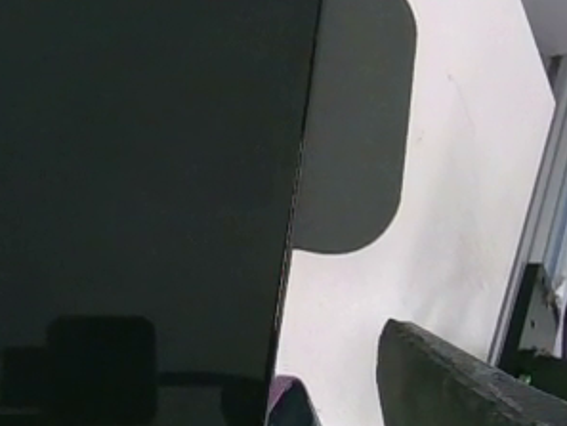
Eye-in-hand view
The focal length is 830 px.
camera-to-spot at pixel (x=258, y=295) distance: 164 millimeters
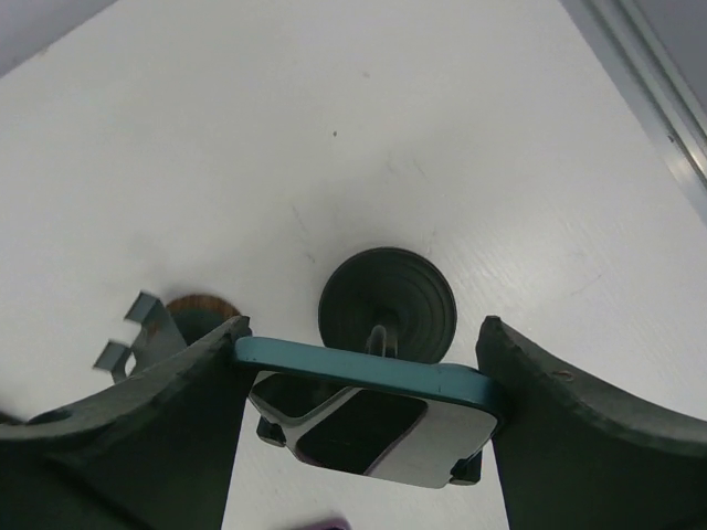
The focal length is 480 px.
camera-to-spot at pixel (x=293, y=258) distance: 411 millimeters
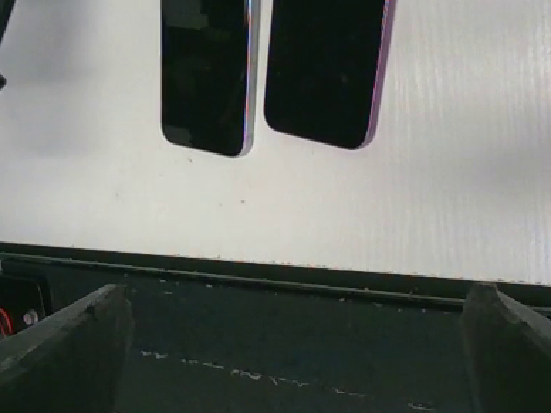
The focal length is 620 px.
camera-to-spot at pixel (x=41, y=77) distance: 485 millimeters
